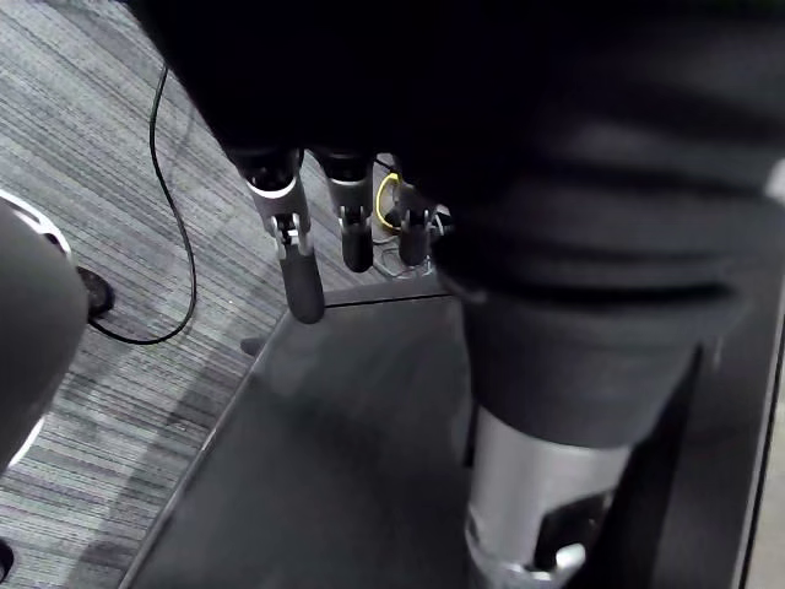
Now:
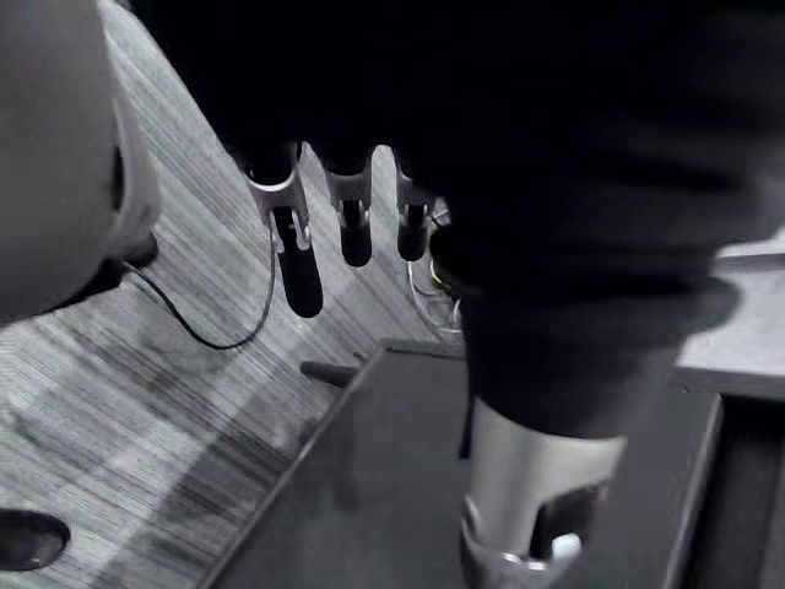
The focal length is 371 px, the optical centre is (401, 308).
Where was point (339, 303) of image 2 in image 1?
[273, 269]
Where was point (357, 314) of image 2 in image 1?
hidden
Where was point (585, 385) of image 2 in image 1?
on the gripper
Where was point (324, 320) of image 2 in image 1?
[261, 291]
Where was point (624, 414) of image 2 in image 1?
on the gripper
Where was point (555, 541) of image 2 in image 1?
on the gripper
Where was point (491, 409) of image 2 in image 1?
on the gripper
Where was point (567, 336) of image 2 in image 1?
on the gripper
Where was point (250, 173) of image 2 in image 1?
on the gripper
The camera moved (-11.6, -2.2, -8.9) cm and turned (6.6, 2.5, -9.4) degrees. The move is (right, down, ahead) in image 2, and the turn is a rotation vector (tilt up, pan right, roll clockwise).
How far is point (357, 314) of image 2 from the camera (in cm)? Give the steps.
Same point in image 1: hidden, so can't triangulate
Depth by eye ≈ 75.2 cm
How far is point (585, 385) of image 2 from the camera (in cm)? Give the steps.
Same point in image 1: it moves with the camera, so can't triangulate
Depth by eye ≈ 6.7 cm
